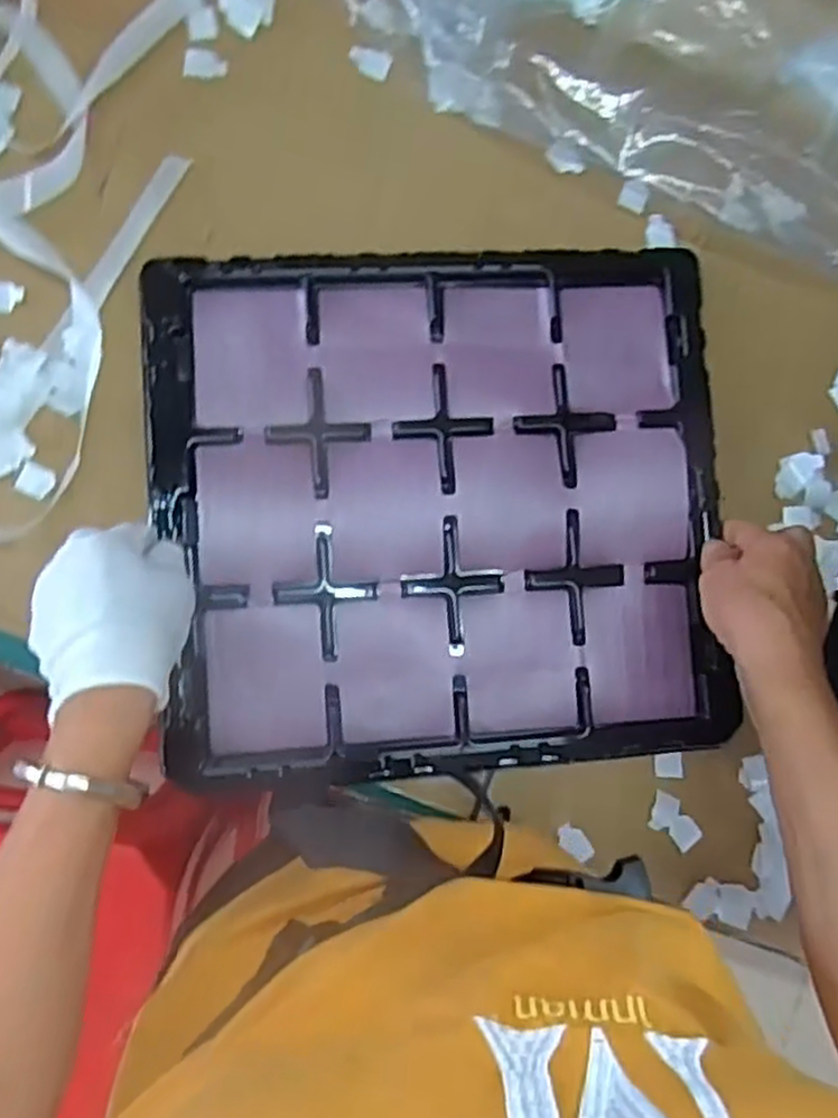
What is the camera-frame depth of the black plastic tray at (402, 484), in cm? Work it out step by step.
Opposite edges: (149, 522), (721, 522)
Actual span across the view ≈ 36.5 cm
Apparent span = 721 - 149 = 572 px
Focal length ≈ 820 px
Depth = focal length × actual span / apparent span = 820 × 36.5 / 572 = 52.3 cm
